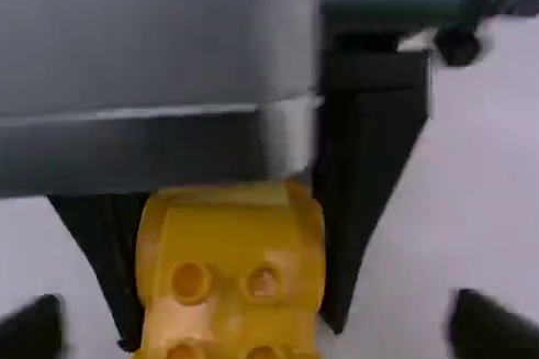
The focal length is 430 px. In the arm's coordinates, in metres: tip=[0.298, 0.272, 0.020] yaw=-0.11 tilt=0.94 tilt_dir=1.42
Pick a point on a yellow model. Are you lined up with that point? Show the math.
Yellow model: at (231, 259)
Going straight down, the gripper lands at: (257, 323)
Error right in the image: about -0.006 m
Error up in the image: about 0.014 m
Image right, in the arm's axes = (cos(yaw), sin(yaw)) = (cos(-0.11), sin(-0.11)) = (0.994, -0.110)
Image up, in the arm's axes = (-sin(yaw), cos(yaw)) = (0.110, 0.994)
Move = error right * image right + error up * image up = -0.006 * (0.994, -0.110) + 0.014 * (0.110, 0.994) = (-0.004, 0.015) m
New position = tip + move = (0.298, 0.272) + (-0.004, 0.015) = (0.294, 0.287) m
Length of the move = sqrt((-0.004)^2 + 0.015^2) = 0.016 m
Lined up (within 0.02 m)? 0.016 < 0.02, so yes
